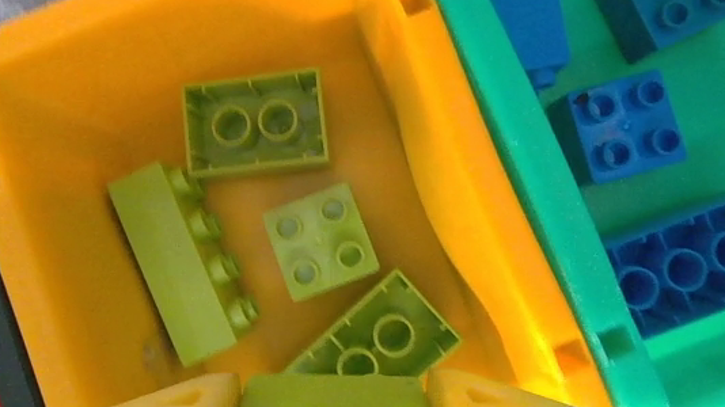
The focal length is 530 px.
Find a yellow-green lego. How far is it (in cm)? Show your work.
Position in the image: (173, 236)
Endpoints: (144, 167), (224, 348)
Apparent size = √((224 - 144)² + (348 - 167)²) = 198 px
Physical size ≈ 6.3 cm
Depth = focal length × physical size / apparent size = 530 × 6.3 / 198 = 16.9 cm
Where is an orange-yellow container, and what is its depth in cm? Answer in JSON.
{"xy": [61, 98], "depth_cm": 14.6}
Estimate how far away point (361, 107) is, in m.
0.195
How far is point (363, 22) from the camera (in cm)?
16.3
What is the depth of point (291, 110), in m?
0.176
